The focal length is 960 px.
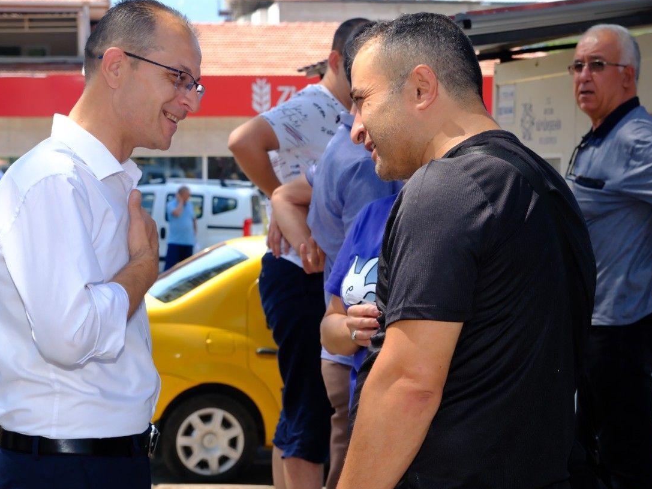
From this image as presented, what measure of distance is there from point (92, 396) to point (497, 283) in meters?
1.05

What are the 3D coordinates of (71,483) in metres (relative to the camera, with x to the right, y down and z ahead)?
(-0.62, 0.58, 2.32)

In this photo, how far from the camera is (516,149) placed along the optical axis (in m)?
2.03

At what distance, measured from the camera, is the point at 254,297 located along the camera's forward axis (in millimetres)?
6227

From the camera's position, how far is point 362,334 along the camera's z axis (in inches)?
108

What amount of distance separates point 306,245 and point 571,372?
73.4 inches

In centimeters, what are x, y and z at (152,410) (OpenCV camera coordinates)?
(-47, 45, 259)

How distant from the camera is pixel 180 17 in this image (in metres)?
2.72

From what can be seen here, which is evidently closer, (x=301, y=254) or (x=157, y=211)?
(x=301, y=254)

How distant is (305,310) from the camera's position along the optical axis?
4061 millimetres

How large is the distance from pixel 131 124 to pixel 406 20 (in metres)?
0.84

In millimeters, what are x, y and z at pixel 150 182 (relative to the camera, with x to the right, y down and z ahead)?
(-4734, -1670, 25899)

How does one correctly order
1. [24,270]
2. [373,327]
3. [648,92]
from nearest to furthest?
[24,270] < [373,327] < [648,92]

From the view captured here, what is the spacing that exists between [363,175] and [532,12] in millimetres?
1435

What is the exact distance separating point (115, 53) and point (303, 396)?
2.00 m

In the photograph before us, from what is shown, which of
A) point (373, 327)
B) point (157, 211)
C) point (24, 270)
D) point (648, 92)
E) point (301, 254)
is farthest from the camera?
point (157, 211)

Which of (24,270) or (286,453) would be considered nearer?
(24,270)

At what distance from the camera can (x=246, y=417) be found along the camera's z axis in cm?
626

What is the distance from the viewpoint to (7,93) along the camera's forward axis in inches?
1061

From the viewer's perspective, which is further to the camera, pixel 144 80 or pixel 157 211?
pixel 157 211

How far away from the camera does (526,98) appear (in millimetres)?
5726

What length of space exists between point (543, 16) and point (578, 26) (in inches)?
14.0

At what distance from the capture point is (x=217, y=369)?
6174mm
